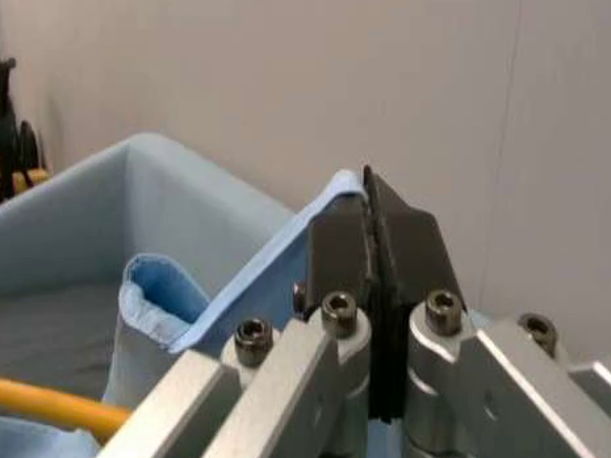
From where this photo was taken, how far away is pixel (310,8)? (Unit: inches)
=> 31.2 in.
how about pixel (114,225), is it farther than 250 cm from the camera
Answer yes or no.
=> No.
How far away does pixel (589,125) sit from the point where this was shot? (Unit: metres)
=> 0.466 m.
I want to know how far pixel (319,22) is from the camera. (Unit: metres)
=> 0.778 m.
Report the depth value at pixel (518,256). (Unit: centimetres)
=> 56.8 cm.
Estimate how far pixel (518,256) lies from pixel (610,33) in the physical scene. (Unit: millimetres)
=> 231 mm.
